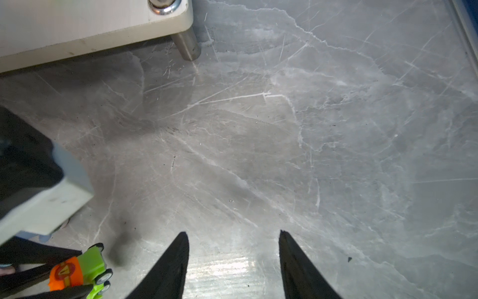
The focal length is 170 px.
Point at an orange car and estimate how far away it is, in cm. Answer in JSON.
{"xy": [75, 271], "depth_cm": 13.2}
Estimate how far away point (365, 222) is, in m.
0.168
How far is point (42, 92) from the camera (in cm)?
22.3
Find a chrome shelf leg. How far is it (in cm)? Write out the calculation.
Position in the image: (186, 43)
Edges: (178, 49), (197, 41)
Size in pixels = √((197 − 178)² + (49 − 41)²) = 21 px
True size ≈ 2.3 cm
Distance = focal length × true size ÷ size in pixels = 170 × 2.3 ÷ 21 = 18.6 cm
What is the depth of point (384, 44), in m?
0.192
